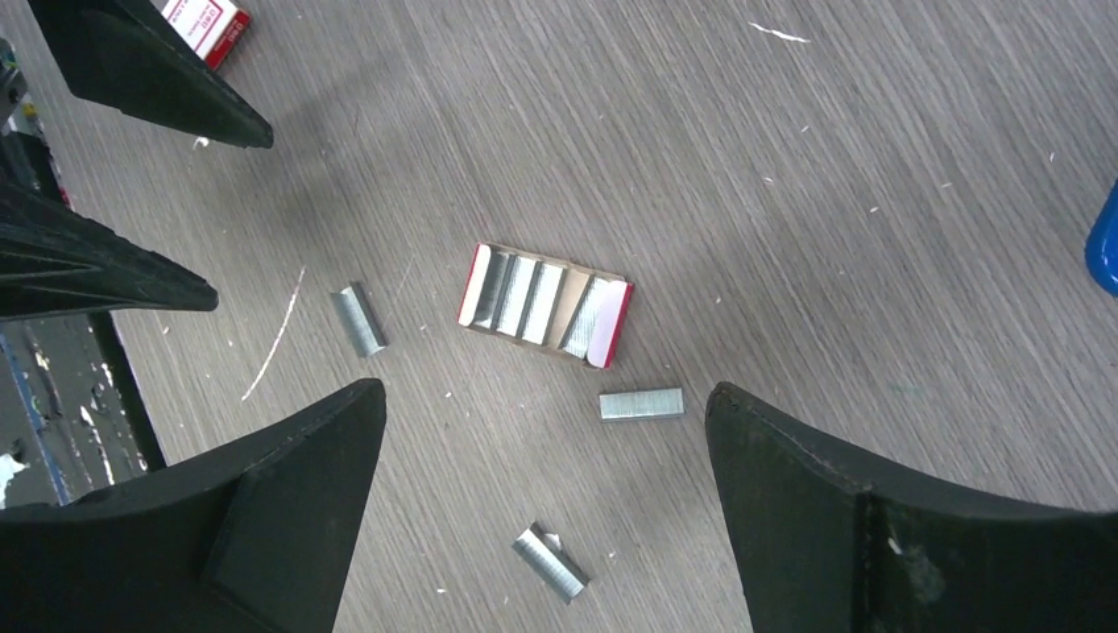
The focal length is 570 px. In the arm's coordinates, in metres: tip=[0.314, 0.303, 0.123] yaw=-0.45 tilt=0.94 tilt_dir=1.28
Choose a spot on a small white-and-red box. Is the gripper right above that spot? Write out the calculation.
Small white-and-red box: at (215, 36)
Spot straight below the gripper: (596, 374)
Offset right in the image ~ -0.193 m
Offset up in the image ~ 0.172 m
Image right, in the arm's axes = (cos(yaw), sin(yaw)) = (cos(-0.45), sin(-0.45)) = (0.900, -0.435)
Image up, in the arm's axes = (-sin(yaw), cos(yaw)) = (0.435, 0.900)
Move = offset right * image right + offset up * image up = -0.193 * (0.900, -0.435) + 0.172 * (0.435, 0.900) = (-0.099, 0.239) m
Target = tip + move = (0.314, 0.303) + (-0.099, 0.239) = (0.215, 0.542) m
Length of the move = sqrt((-0.099)**2 + 0.239**2) = 0.259 m
Lined up (within 0.02 m)? 0.259 >= 0.02, so no
